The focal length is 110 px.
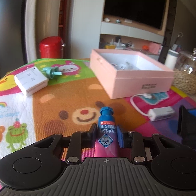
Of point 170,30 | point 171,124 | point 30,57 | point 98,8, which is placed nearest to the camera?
point 171,124

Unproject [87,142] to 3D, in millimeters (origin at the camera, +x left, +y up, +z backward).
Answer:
(10, -40, -96)

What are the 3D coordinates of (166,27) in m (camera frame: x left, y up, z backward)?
(-1.699, 1.804, -2.046)

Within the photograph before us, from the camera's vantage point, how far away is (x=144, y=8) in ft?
5.224

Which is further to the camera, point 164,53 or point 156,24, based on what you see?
point 164,53

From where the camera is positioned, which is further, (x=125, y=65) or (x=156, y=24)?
(x=156, y=24)

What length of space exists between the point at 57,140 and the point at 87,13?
1.720 metres

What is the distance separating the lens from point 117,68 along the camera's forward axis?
393 mm

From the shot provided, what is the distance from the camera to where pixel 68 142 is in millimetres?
89

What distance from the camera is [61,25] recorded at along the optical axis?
143.5 cm

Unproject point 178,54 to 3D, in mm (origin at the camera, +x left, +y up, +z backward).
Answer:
(-455, 256, -493)

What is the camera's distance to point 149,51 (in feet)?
7.863

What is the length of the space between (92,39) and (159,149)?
175.9 cm

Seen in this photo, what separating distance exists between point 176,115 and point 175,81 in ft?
1.641

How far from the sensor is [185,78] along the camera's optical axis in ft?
1.693

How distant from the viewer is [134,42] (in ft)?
7.284

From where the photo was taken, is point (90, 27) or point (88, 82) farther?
point (90, 27)

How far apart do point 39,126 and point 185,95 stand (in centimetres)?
43.0

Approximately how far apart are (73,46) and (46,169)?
1.698m

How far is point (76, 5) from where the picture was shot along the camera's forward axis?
3.736 feet

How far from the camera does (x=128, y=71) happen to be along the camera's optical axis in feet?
0.720

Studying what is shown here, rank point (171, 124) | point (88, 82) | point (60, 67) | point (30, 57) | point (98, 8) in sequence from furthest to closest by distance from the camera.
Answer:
point (98, 8) → point (30, 57) → point (60, 67) → point (88, 82) → point (171, 124)

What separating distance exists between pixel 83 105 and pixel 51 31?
4.422 ft
